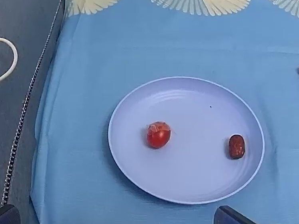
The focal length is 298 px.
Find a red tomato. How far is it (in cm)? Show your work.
Location: (159, 135)
Edges: (158, 122), (158, 149)
Size in pixels = 149 - 122 = 27 px
Actual size ≈ 3.5 cm
Distance = focal length × actual size / size in pixels = 298 × 3.5 / 27 = 38.6 cm
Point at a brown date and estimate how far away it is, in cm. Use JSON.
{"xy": [236, 146], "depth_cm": 36.0}
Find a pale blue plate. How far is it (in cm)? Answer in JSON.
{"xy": [192, 185], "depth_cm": 35.0}
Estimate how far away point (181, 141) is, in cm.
38.9
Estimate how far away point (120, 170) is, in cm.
34.2
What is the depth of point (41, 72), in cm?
45.7
